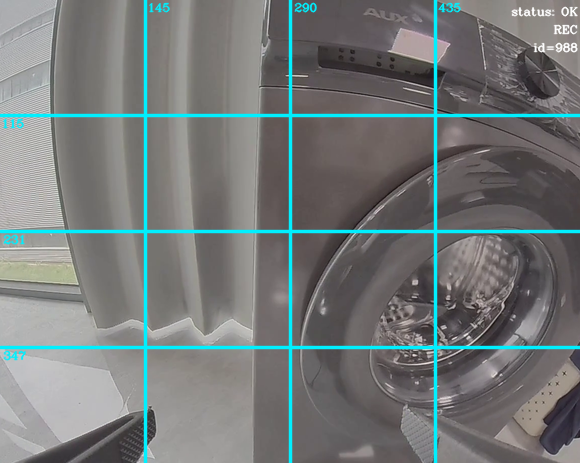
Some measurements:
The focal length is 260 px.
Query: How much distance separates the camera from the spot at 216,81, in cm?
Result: about 68.9 cm
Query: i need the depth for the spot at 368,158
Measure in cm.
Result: about 25.3 cm
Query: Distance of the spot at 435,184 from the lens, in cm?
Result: about 23.4 cm
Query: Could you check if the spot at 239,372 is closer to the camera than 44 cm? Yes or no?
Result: no
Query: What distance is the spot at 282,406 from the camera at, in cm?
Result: about 35.1 cm
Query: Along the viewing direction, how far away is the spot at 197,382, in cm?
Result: about 69.6 cm
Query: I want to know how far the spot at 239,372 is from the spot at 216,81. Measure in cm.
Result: about 88.6 cm
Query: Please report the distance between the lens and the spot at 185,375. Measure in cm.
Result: about 71.9 cm
